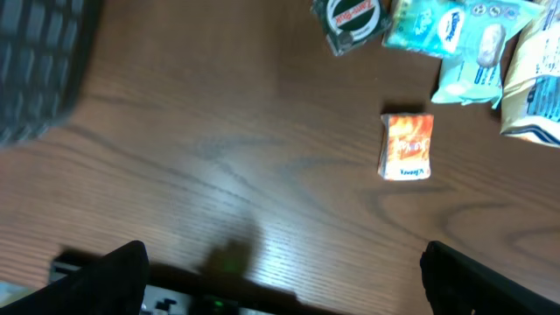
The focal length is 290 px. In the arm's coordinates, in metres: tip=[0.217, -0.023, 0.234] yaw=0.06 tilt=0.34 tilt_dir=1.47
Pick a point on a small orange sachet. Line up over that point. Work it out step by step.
Small orange sachet: at (405, 152)
Where the gripper would land: (270, 161)
Error right in the image ≈ 0.147 m
Error up in the image ≈ 0.014 m
Image right, in the arm's axes = (cos(yaw), sin(yaw)) = (cos(0.06), sin(0.06)) = (0.998, 0.060)
Image up, in the arm's axes = (-sin(yaw), cos(yaw)) = (-0.060, 0.998)
Move = error right × image right + error up × image up = 0.147 × (0.998, 0.060) + 0.014 × (-0.060, 0.998) = (0.146, 0.023) m
New position = tip + move = (0.217, -0.023) + (0.146, 0.023) = (0.363, 0.000) m
Length of the move = √(0.146² + 0.023²) = 0.148 m
Lined up before the move (within 0.02 m)? 0.148 ≥ 0.02, so no
